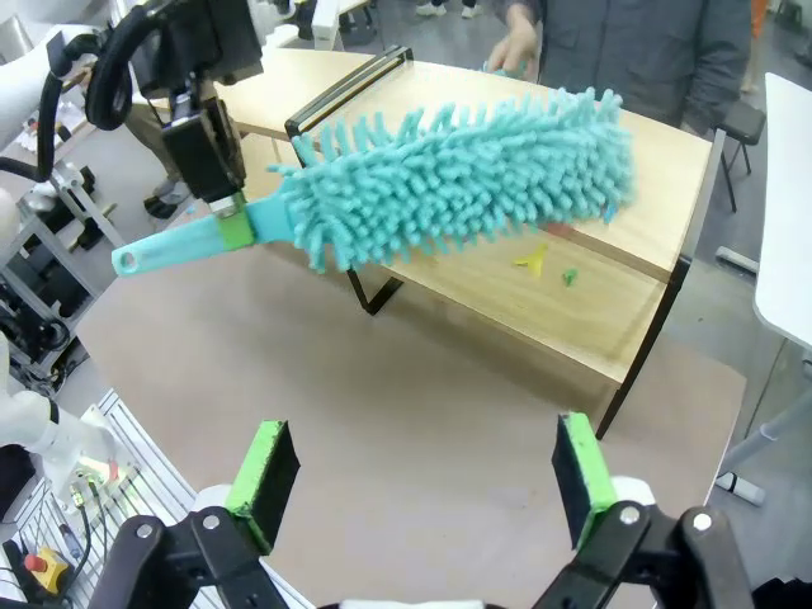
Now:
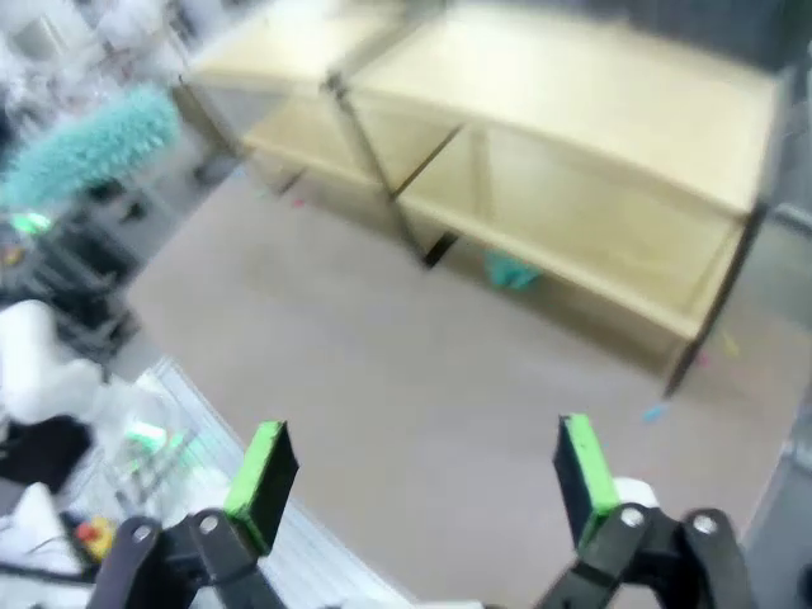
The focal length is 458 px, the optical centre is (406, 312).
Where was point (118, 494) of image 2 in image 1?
[63, 526]
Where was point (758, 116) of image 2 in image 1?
[688, 177]
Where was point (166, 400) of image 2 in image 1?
[111, 436]
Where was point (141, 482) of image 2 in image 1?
[86, 516]
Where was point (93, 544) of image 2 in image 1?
[39, 575]
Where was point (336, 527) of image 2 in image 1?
[283, 562]
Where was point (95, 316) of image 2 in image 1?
[39, 347]
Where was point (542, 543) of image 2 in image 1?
[484, 576]
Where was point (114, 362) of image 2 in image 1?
[58, 394]
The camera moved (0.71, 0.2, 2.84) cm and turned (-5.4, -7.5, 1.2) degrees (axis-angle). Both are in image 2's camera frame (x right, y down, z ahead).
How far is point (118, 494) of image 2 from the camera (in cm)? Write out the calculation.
In image 1: (63, 526)
Lens distortion: too large to triangulate
Depth by eye ≈ 82.0 cm
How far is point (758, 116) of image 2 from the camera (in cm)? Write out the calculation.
In image 1: (688, 177)
Lens distortion: too large to triangulate
Depth by eye ≈ 27.9 cm
